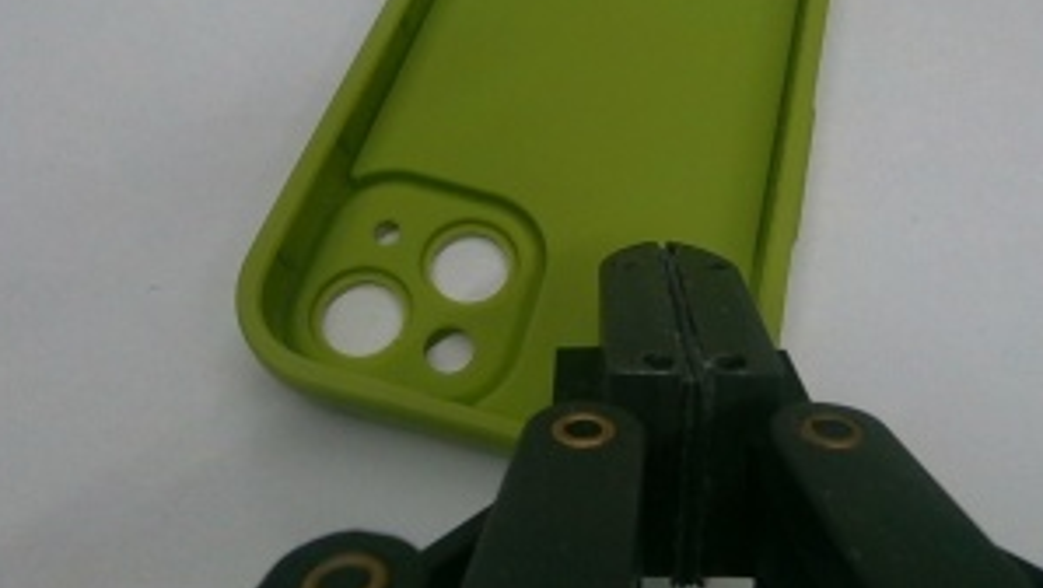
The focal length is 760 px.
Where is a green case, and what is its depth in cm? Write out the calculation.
Location: (565, 120)
Edge pixels: (337, 98), (804, 164)
Size in the image = √((804 - 337)² + (164 - 98)²) = 472 px
True size ≈ 7.8 cm
Distance = focal length × true size / size in the image = 760 × 7.8 / 472 = 12.6 cm
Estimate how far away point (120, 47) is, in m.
0.136
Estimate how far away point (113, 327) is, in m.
0.114
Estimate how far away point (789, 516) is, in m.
0.062
